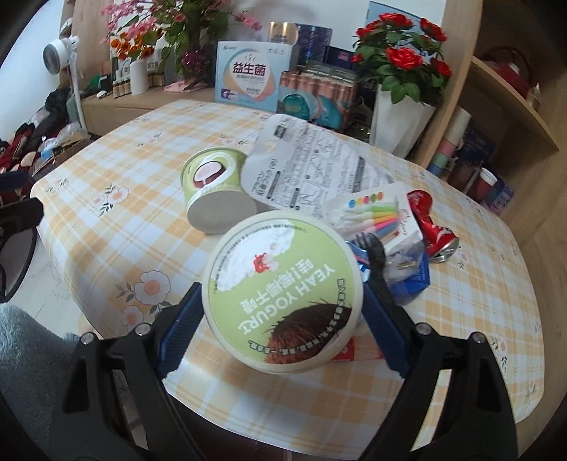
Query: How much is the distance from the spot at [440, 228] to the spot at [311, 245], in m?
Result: Just about 0.214 meters.
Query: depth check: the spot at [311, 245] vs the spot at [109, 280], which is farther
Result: The spot at [109, 280] is the more distant one.
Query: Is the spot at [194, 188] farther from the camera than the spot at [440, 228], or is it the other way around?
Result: The spot at [440, 228] lies farther out.
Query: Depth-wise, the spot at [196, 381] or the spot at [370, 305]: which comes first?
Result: Should be the spot at [370, 305].
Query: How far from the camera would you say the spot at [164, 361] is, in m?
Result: Around 0.061 meters.
